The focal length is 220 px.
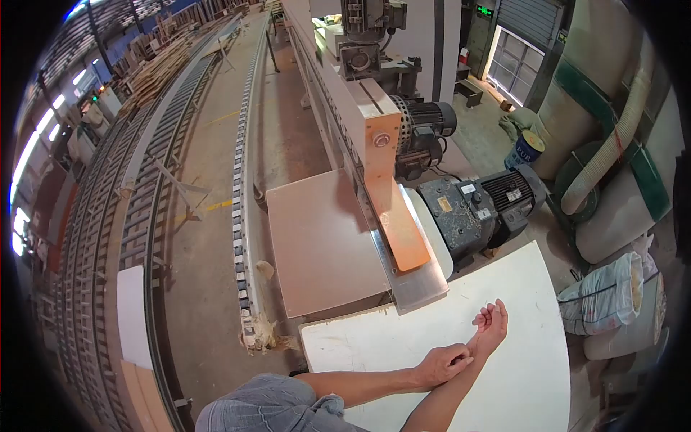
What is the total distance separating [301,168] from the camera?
186.5 cm

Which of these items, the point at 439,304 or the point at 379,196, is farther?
the point at 379,196

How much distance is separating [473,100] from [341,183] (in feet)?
9.137

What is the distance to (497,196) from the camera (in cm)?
65.6

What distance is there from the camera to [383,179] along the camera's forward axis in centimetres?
59.6

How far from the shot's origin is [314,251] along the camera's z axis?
1.803ft

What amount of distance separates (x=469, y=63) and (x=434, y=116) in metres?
3.787

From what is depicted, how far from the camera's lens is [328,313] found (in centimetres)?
48.9

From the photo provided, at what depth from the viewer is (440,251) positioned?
542mm

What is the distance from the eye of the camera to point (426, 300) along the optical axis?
1.605 ft

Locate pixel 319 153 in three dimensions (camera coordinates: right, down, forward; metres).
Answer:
(-0.292, -0.470, 1.953)

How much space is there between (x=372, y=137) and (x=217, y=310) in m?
1.653

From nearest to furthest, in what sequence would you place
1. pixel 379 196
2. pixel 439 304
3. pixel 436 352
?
pixel 436 352, pixel 439 304, pixel 379 196

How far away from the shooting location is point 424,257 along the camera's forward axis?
0.501 m

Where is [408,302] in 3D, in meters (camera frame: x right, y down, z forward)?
(0.135, 0.230, 0.485)

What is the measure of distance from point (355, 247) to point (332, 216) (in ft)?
0.362

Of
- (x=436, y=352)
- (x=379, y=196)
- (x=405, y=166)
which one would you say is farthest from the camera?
(x=405, y=166)

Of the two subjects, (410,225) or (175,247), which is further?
(175,247)

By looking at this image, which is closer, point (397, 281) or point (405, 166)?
point (397, 281)

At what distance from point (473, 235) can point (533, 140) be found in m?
1.817

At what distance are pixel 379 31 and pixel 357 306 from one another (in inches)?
26.12

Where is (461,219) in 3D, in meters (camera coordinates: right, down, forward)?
(0.324, 0.041, 0.602)

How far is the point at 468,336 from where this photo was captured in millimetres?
435
